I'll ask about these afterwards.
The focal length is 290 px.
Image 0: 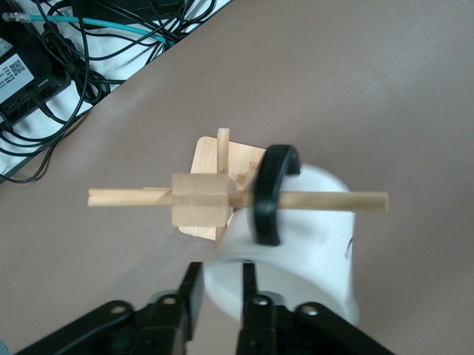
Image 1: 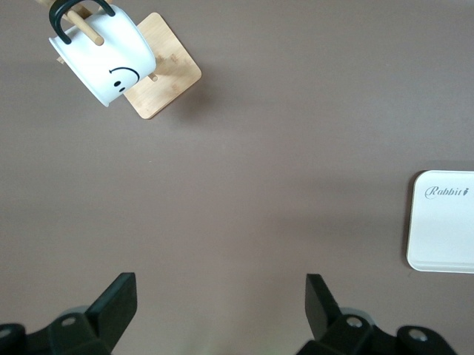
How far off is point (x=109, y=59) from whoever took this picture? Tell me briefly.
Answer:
Approximately 32.1 cm.
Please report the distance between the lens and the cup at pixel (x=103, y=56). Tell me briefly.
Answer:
I'd estimate 31.8 cm.
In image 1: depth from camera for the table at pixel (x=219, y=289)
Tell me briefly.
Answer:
I'd estimate 66.1 cm.
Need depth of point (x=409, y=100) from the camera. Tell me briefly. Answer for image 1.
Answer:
58.4 cm, roughly.
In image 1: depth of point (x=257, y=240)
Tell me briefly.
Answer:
I'd estimate 64.0 cm.
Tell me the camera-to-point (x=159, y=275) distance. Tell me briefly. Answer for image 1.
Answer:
I'd estimate 66.5 cm.
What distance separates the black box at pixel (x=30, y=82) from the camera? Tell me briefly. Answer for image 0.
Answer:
That's 46.5 cm.
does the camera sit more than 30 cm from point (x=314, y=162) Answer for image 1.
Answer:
Yes
